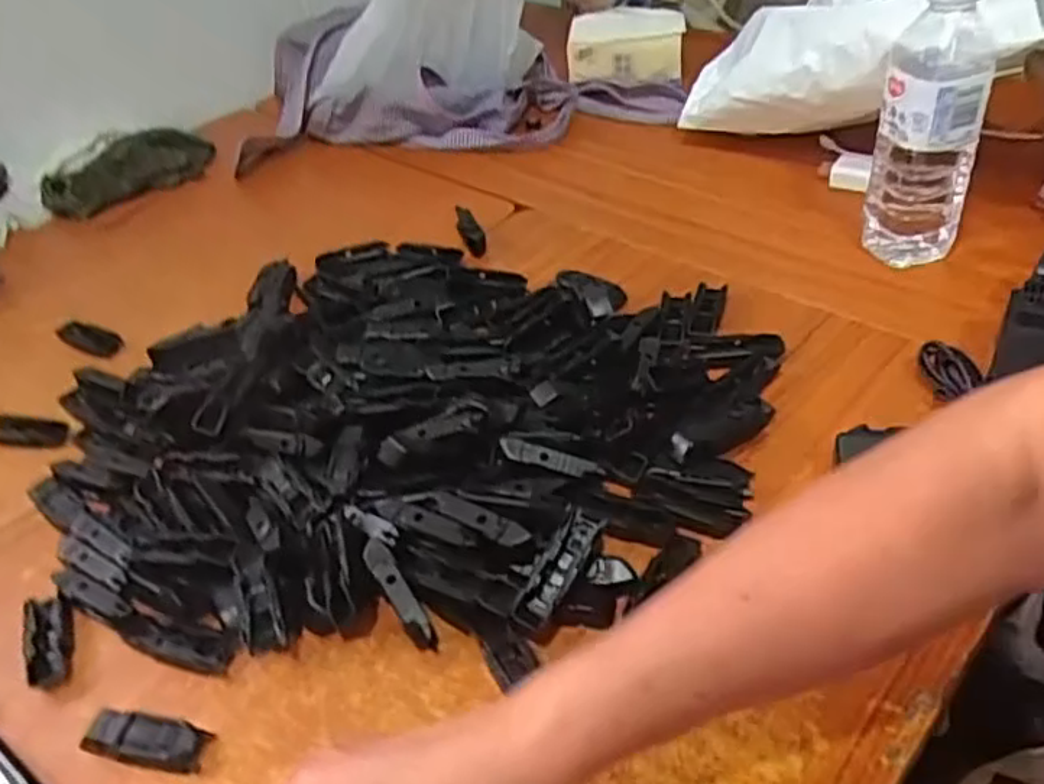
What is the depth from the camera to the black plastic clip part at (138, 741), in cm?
41.5
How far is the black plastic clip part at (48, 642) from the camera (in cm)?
46.6
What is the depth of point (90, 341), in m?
0.685
